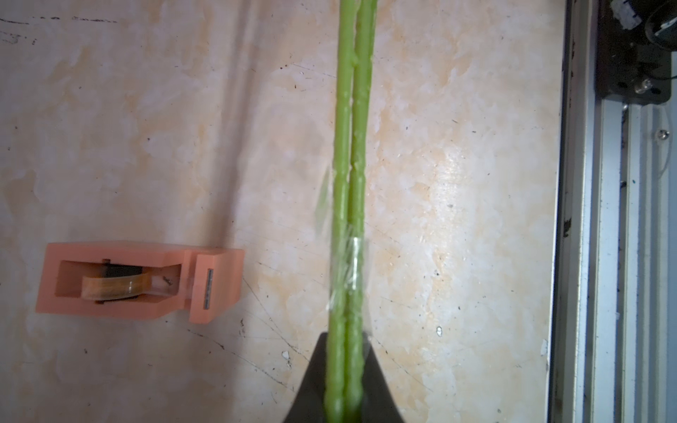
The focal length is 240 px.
the point at <538, 157> camera distance (cm):
24.0
dist the point at <262, 264> to the point at <559, 274> (cm):
28.4
the point at <538, 157> → the point at <487, 407> length (cm):
22.9
sensor-to-point at <487, 407> distance (cm):
21.7
spatial distance the point at <401, 308> to the point at <250, 78> (cm):
25.2
the point at <401, 308> z distance from camera (cm):
22.1
